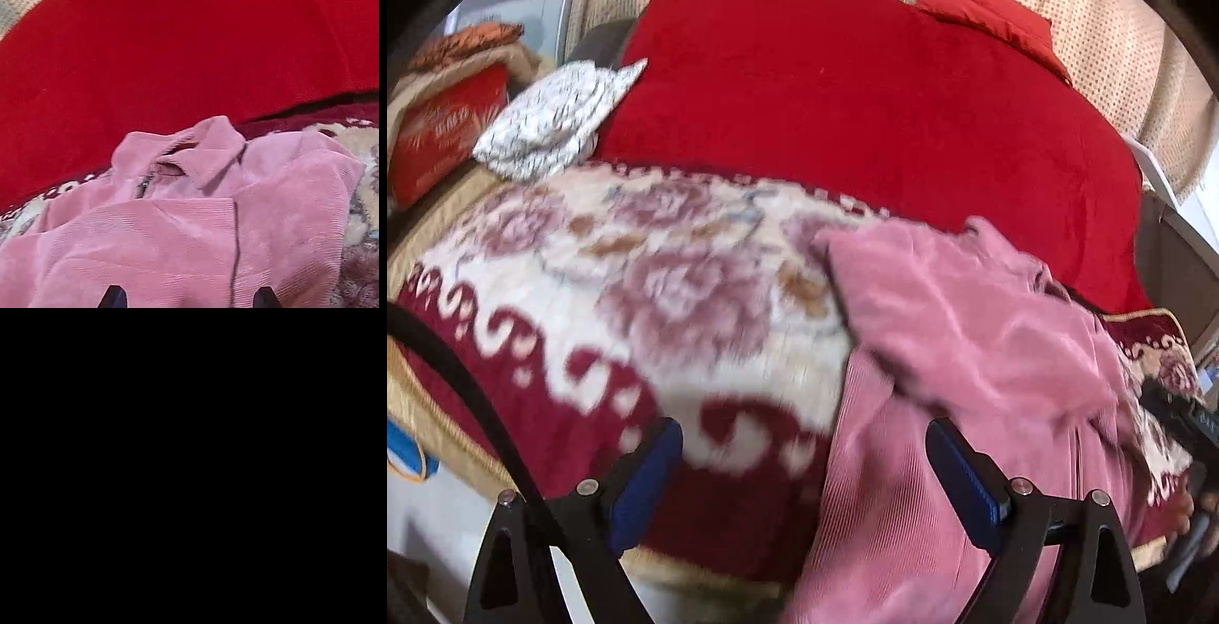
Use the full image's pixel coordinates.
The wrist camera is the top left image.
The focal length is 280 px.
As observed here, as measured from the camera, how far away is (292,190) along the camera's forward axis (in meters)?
0.194

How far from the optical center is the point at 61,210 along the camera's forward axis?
0.361m

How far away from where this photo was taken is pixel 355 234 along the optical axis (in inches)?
6.93

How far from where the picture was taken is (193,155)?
284mm

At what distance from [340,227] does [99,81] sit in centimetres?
52.7

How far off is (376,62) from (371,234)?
0.310 metres

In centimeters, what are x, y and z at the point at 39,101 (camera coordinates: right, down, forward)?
(-37.1, -15.0, 63.1)

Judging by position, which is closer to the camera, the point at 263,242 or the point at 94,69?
the point at 263,242

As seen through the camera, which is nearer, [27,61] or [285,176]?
[285,176]

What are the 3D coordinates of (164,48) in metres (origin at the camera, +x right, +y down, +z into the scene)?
(-0.045, -0.198, 0.495)

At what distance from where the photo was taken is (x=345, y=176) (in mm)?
200

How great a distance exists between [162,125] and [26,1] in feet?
2.703

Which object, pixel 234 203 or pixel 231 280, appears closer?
pixel 231 280

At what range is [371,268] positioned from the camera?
0.147 metres

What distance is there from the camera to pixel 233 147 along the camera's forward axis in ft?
0.985

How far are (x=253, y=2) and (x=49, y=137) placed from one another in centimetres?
52.1

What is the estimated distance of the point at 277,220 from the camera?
7.26 inches
